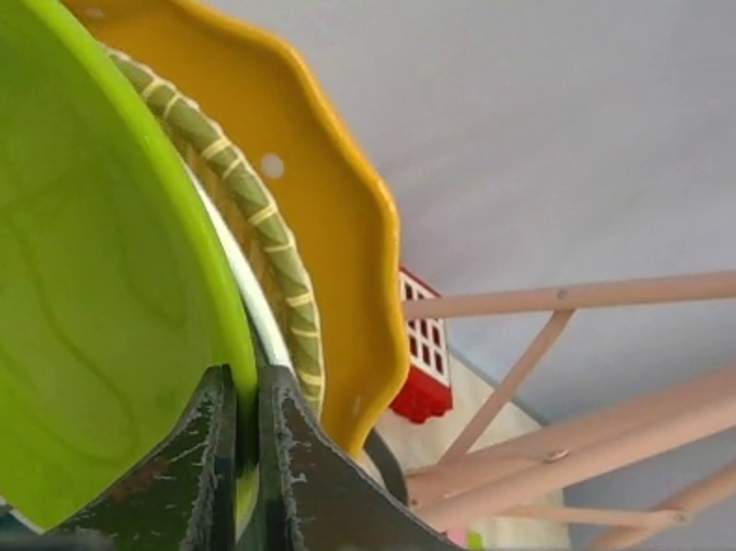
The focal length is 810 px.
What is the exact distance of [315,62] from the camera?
1.639 ft

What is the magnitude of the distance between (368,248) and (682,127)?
37.7 cm

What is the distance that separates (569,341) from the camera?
68.4 centimetres

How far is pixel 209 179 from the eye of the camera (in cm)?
20.7

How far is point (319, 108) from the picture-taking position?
0.224 metres

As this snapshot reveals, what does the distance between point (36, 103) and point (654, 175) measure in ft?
1.590

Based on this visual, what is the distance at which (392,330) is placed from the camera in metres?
0.242

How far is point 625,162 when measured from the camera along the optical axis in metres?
0.565

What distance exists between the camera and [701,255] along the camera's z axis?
24.80 inches

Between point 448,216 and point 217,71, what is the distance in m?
0.378

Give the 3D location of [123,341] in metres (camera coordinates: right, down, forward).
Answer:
(-0.060, 0.016, 0.192)

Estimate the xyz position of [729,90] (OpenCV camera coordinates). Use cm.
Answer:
(22.1, -11.5, 52.3)

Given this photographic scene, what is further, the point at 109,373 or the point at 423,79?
the point at 423,79

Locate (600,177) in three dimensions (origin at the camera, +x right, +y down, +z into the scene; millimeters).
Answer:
(158, -67, 574)

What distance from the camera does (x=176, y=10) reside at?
0.229 m

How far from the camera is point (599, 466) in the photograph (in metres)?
0.364

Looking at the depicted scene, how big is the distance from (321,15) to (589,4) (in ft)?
0.506

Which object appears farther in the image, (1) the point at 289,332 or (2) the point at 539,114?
(2) the point at 539,114

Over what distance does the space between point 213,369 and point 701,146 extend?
49.6 centimetres

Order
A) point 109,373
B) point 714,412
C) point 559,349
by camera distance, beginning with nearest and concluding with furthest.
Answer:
point 109,373 → point 714,412 → point 559,349

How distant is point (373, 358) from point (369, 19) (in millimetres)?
292

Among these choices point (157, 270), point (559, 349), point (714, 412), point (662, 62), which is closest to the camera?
point (157, 270)

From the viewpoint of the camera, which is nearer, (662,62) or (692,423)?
(692,423)
